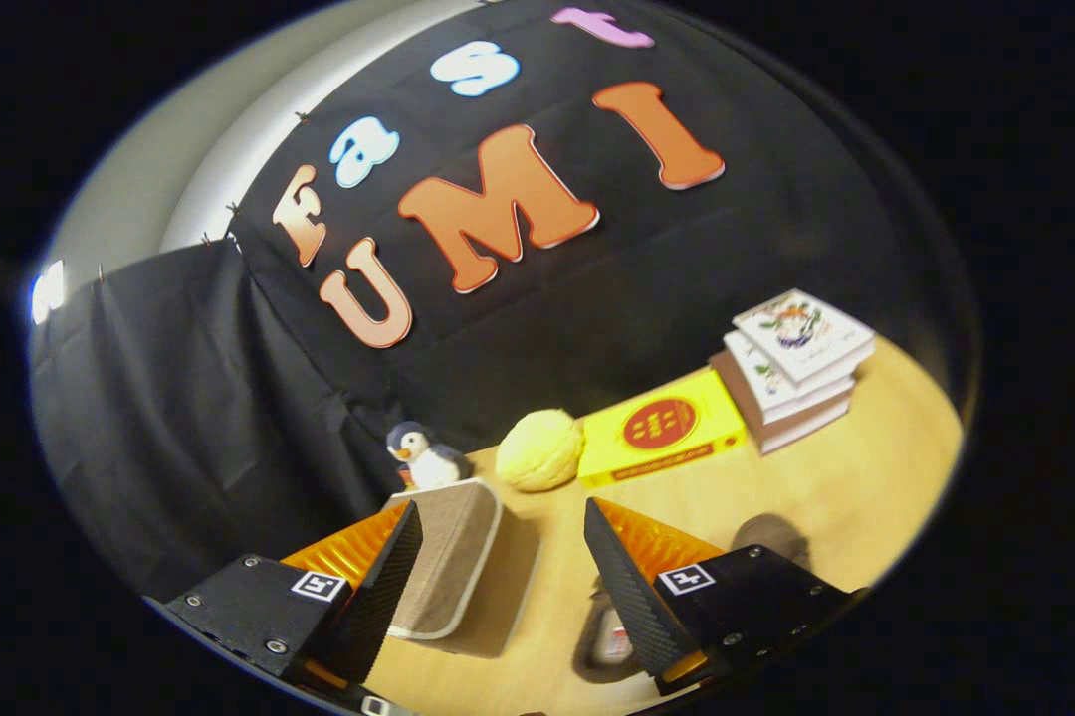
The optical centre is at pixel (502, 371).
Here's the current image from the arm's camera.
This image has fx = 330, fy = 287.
Q: With axes x right, y down, z forward, give the vector in mm that goes from the camera to the yellow bun-shaped ball.
A: 58, 143, 495
Q: With axes x right, y down, z forward, give the vector in mm that goes from the camera to the small penguin toy.
A: -138, 228, 666
